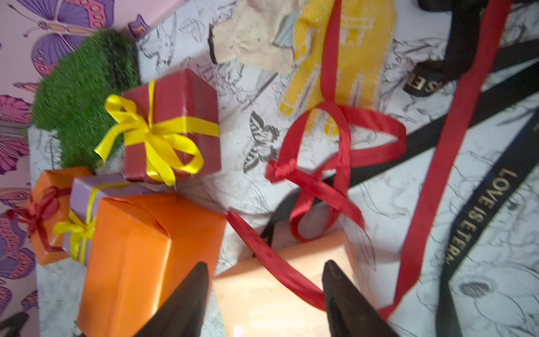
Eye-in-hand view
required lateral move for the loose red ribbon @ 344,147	right
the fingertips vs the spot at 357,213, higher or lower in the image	lower
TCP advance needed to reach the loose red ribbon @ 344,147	16 centimetres
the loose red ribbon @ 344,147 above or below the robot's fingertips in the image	above
